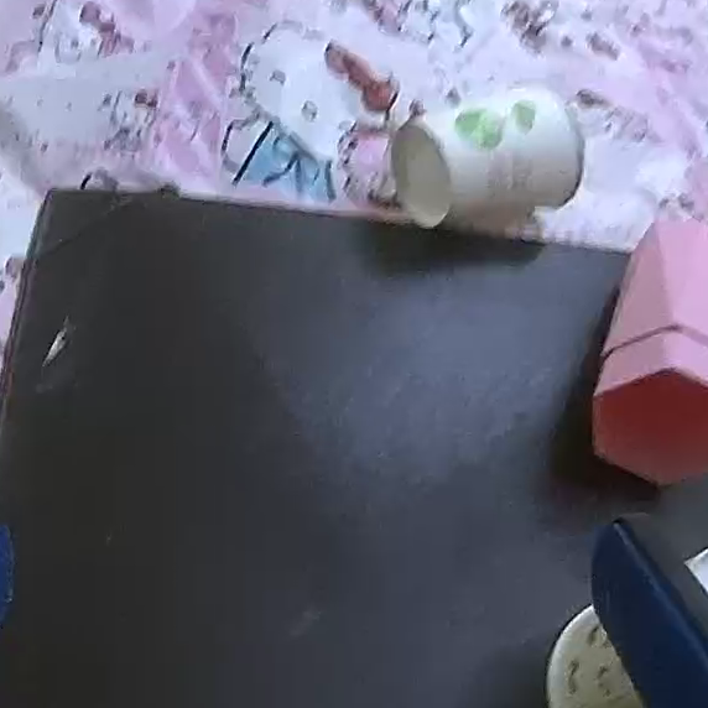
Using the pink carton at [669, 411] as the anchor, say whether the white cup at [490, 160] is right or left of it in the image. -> left
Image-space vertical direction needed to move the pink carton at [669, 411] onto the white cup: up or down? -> up
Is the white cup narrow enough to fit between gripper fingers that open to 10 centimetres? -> yes
